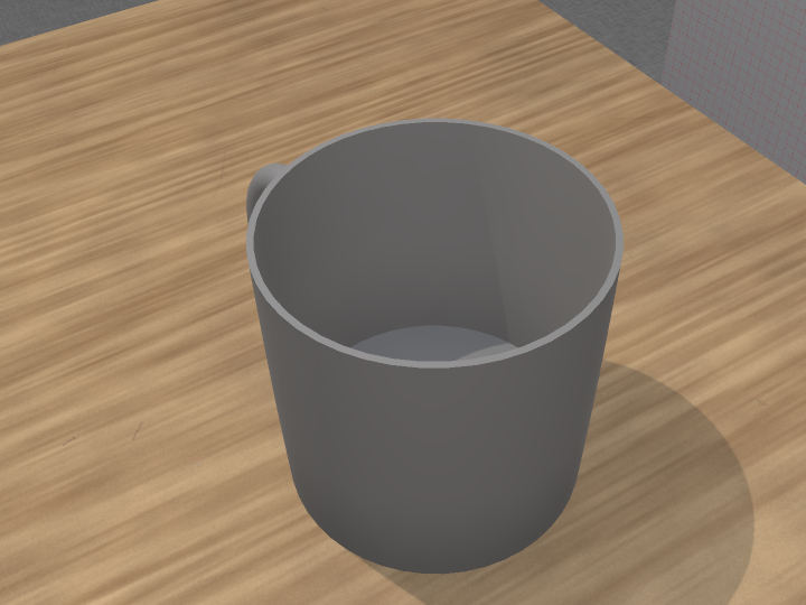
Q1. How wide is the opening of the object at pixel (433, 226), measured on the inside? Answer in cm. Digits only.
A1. 9

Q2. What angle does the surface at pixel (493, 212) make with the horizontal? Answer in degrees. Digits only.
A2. 90

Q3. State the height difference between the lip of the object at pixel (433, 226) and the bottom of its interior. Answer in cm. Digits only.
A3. 9

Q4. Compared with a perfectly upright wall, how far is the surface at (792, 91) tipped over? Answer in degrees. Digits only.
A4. 0

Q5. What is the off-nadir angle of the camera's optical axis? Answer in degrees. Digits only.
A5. 45

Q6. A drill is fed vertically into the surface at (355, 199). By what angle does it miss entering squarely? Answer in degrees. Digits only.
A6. 90

